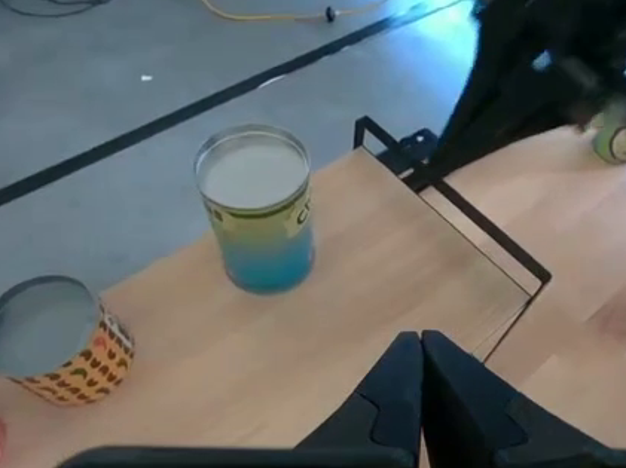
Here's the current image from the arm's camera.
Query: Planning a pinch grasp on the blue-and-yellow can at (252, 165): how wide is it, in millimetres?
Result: roughly 59 millimetres
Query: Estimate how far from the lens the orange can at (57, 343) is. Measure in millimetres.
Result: roughly 259 millimetres
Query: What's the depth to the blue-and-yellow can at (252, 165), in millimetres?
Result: roughly 286 millimetres
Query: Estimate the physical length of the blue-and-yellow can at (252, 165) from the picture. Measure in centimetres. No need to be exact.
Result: roughly 11 centimetres
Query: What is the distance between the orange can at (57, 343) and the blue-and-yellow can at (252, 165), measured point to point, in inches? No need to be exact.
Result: roughly 6 inches
